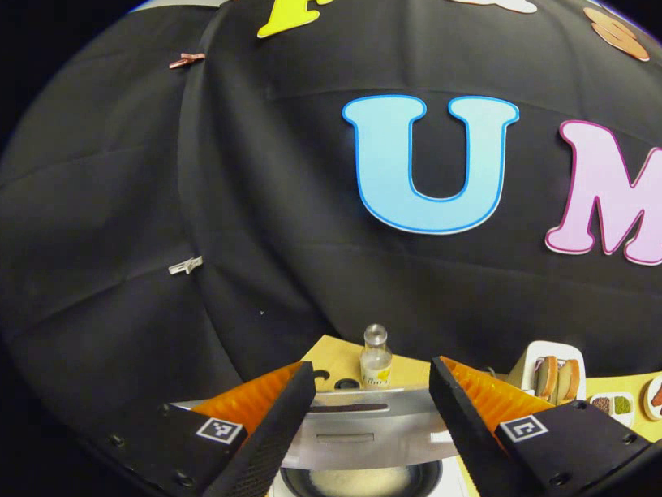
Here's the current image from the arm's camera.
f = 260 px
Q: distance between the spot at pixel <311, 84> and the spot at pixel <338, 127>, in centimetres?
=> 14.1 centimetres
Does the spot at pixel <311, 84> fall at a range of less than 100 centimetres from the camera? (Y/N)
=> Y
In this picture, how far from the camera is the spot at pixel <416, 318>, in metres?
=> 0.537 metres
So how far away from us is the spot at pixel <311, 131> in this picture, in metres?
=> 0.512 metres
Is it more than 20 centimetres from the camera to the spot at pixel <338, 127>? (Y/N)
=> Y
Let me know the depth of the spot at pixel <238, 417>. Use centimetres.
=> 8.6 centimetres
